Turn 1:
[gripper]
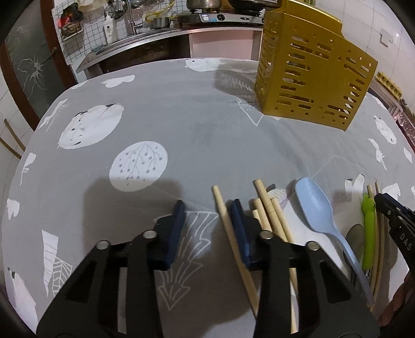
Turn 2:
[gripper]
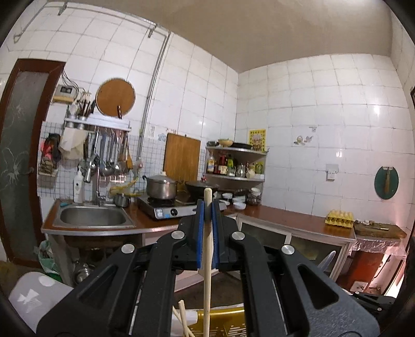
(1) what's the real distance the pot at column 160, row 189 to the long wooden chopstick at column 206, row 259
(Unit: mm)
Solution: about 1081 mm
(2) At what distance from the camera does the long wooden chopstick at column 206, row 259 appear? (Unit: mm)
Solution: about 104 mm
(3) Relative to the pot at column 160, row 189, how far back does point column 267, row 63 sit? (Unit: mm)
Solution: about 776 mm
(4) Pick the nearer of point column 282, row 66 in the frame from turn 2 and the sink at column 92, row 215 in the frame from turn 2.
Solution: the sink at column 92, row 215 in the frame from turn 2
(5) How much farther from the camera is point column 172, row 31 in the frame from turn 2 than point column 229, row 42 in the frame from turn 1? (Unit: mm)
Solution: 545 mm
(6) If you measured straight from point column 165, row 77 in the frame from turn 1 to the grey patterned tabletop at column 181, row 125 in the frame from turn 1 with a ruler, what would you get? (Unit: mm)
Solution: about 136 mm
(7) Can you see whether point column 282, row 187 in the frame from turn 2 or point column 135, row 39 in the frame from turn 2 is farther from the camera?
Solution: point column 282, row 187 in the frame from turn 2
